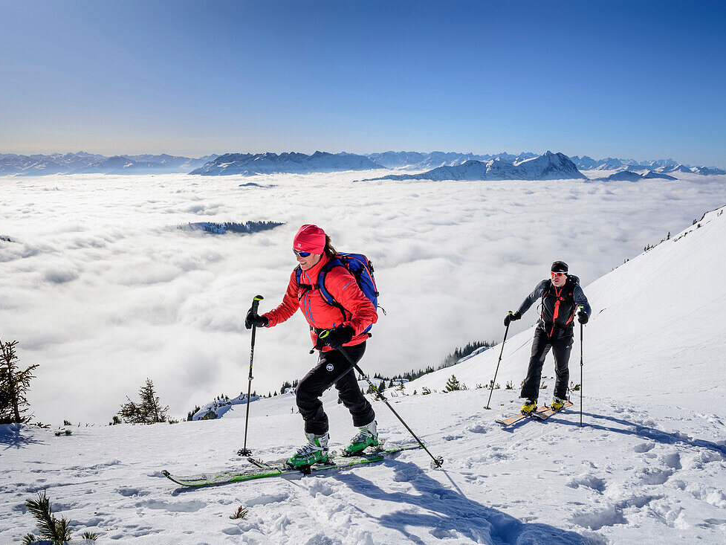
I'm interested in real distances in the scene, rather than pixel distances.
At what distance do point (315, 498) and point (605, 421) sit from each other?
4.96 m

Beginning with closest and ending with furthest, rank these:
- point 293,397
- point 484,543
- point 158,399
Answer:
point 484,543 → point 158,399 → point 293,397

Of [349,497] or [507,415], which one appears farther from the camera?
[507,415]

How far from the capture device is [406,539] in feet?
10.3

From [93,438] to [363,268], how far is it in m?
5.43

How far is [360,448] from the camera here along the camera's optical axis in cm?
522

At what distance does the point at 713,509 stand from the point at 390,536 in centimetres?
319

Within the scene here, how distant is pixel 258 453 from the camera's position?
5.58 m

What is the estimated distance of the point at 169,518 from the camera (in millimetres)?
3530

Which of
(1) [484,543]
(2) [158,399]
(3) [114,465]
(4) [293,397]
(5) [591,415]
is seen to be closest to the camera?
(1) [484,543]

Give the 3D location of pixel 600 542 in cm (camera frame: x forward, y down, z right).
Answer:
(302, 236, 207)

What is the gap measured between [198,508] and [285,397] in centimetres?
3827

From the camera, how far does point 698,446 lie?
15.4 feet

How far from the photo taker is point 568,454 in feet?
15.8

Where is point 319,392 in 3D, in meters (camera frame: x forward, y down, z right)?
(4.71, 1.58, -0.56)

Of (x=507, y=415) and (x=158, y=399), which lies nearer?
(x=507, y=415)

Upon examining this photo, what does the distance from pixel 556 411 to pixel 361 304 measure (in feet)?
15.2

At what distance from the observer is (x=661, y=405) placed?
20.6 feet

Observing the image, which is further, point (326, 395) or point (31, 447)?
point (326, 395)

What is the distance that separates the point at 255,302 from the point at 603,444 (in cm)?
545

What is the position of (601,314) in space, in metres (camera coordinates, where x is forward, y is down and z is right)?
(19.08, 2.34, 13.12)

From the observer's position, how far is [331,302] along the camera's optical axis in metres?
4.65

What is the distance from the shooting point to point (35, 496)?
398 centimetres
